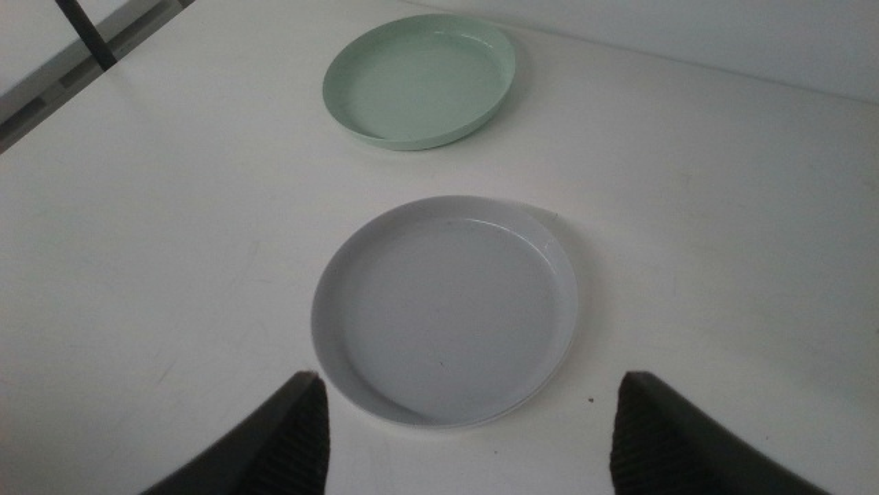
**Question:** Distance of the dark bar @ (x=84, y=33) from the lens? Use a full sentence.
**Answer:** Looking through the camera, the dark bar @ (x=84, y=33) is about 672 mm away.

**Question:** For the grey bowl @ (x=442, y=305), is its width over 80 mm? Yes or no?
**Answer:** yes

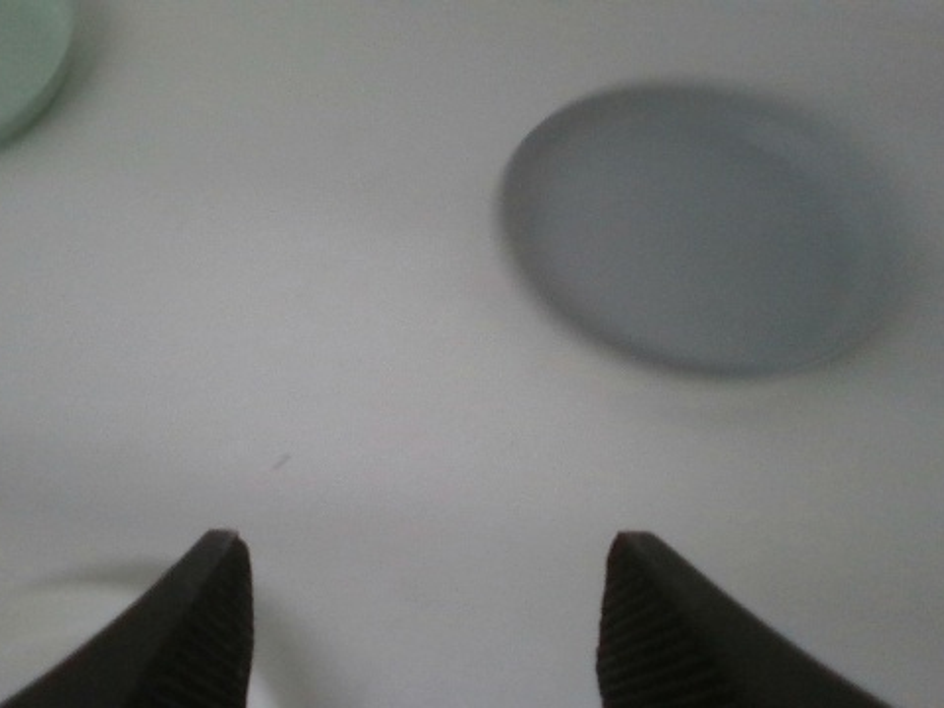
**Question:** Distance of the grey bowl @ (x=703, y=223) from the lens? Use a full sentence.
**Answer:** Looking through the camera, the grey bowl @ (x=703, y=223) is about 440 mm away.

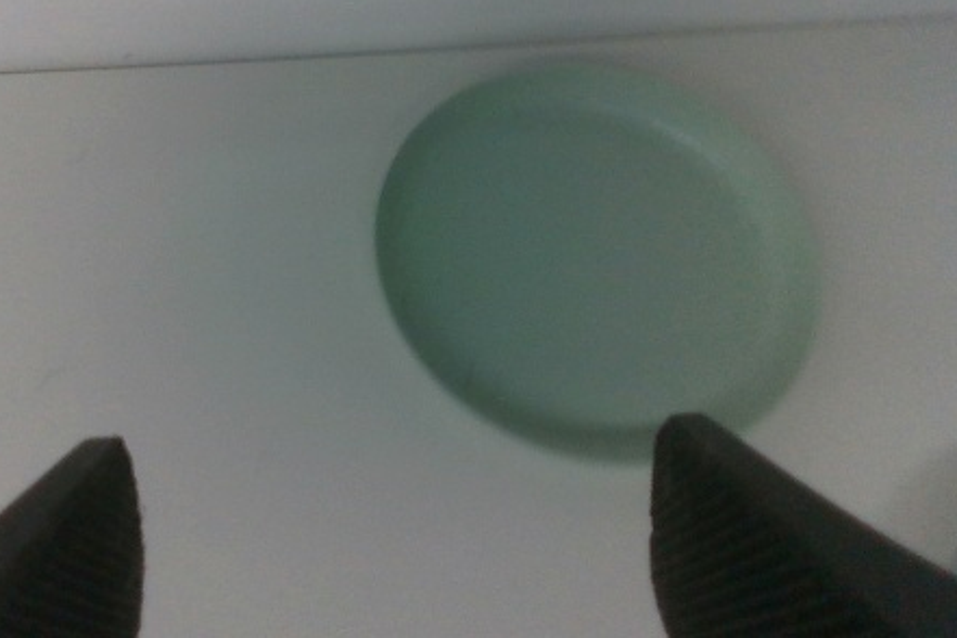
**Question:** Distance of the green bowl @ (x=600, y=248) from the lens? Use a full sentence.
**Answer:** Looking through the camera, the green bowl @ (x=600, y=248) is about 437 mm away.

